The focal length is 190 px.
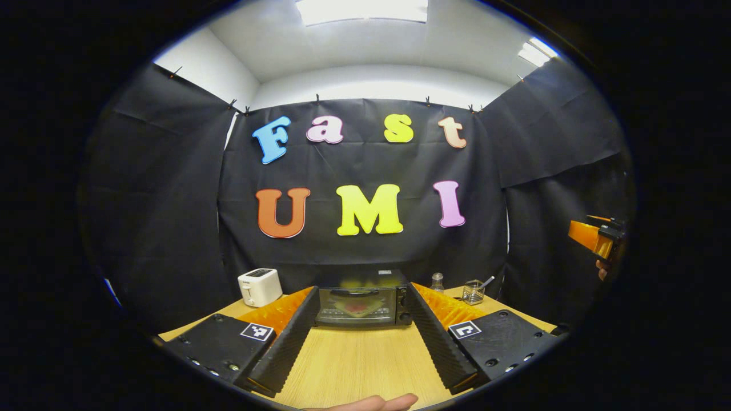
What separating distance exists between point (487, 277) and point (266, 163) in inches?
58.92

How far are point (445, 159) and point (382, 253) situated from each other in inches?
28.20

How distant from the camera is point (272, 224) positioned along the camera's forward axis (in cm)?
86.9

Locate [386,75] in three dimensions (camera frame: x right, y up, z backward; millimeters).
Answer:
(206, 1371, -1209)

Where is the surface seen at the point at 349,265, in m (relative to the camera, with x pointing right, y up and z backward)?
(-0.068, -0.322, -0.870)

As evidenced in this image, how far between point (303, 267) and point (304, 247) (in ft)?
0.39

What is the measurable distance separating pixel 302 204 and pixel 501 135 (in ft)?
4.50

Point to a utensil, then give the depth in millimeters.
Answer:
(474, 291), 507 millimeters

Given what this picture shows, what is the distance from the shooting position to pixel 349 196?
3.082 feet

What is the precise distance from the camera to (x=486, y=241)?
2.841ft

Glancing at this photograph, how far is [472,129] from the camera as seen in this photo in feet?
3.29

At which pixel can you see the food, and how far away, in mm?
(360, 307), 497 mm

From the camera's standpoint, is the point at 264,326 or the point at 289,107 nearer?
the point at 264,326

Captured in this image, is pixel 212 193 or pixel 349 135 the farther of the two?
pixel 349 135

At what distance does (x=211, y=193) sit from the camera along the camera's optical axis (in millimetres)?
720

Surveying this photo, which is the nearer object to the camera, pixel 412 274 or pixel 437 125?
pixel 412 274

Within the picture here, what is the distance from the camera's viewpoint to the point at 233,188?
831 mm

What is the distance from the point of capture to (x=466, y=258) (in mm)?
864

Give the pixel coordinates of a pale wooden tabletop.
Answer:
(354, 360)

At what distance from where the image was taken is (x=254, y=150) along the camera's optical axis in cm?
92.4
